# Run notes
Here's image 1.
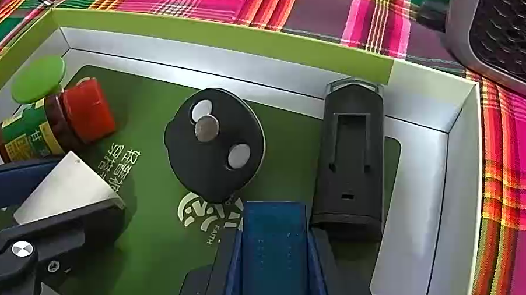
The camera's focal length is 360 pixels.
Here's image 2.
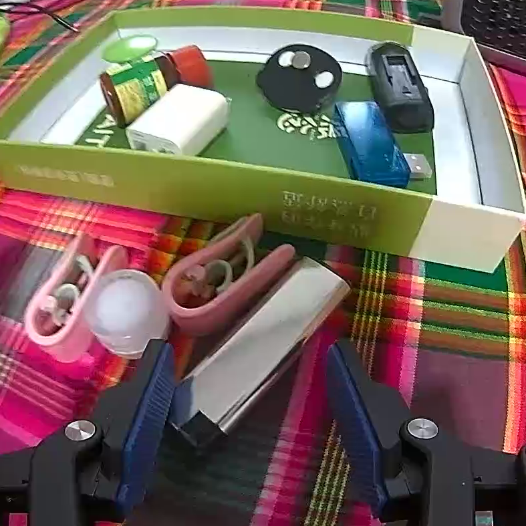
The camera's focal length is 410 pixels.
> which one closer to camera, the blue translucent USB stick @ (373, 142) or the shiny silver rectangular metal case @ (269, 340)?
the shiny silver rectangular metal case
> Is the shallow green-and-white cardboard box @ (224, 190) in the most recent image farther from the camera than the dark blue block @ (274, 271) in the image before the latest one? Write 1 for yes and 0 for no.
1
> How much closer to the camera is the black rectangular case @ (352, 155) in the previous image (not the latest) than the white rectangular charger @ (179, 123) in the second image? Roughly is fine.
0.05m
